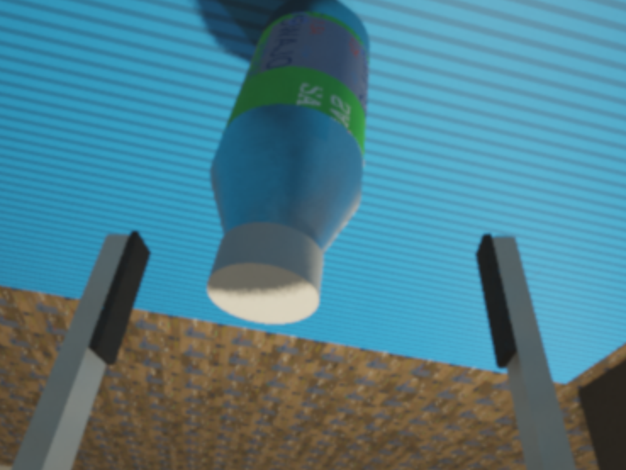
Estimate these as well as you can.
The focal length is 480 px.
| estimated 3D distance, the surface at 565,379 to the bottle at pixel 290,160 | 429 mm |
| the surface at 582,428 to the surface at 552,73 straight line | 2618 mm |
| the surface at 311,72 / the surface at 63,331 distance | 2181 mm |
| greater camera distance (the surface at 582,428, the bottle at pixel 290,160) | the surface at 582,428 |
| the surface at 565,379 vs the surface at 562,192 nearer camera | the surface at 562,192 |
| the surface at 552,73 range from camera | 205 mm |
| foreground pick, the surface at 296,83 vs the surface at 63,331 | the surface at 296,83 |
